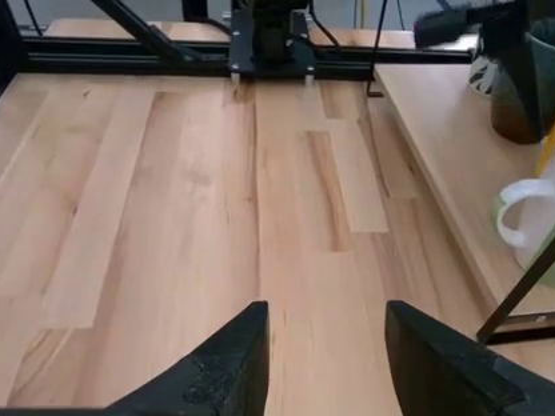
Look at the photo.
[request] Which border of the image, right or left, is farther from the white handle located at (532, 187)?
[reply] left
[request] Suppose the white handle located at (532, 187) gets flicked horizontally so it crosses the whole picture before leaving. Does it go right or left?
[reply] left
